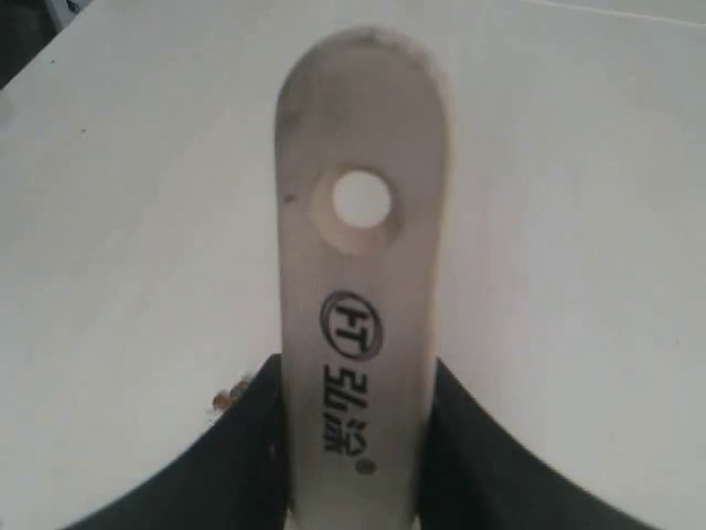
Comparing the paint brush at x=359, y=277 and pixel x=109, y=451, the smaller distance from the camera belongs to the paint brush at x=359, y=277.
